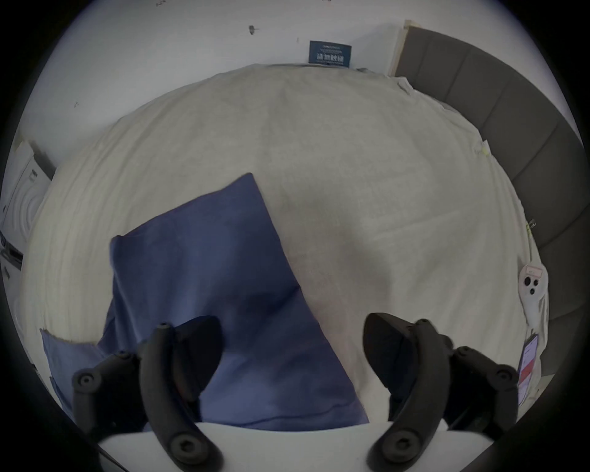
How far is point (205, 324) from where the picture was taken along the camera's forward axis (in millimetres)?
83

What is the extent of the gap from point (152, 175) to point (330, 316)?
0.258m

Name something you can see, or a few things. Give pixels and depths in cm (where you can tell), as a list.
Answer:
- blue sleeve [208, 255]: 12.6 cm
- dark sign [330, 53]
- grey padded headboard [510, 128]

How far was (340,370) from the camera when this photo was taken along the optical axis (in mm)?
94

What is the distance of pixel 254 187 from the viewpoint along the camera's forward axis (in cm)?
15.3

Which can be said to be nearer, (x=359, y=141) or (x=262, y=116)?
(x=359, y=141)

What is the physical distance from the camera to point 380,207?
0.147 meters

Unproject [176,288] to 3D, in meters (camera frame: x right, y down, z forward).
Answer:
(-0.095, 0.042, 0.115)

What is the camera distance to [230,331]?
104 mm

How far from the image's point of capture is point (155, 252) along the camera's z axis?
12.7cm

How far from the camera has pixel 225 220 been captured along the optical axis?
13.8 cm

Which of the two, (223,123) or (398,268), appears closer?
(398,268)

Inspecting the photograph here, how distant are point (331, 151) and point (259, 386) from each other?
0.225 metres

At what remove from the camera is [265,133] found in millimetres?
193

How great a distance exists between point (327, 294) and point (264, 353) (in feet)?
0.197

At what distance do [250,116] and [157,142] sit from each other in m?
0.169

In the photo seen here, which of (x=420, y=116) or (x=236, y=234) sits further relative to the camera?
(x=420, y=116)

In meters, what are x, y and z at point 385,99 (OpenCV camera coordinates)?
(0.195, -0.297, 0.269)
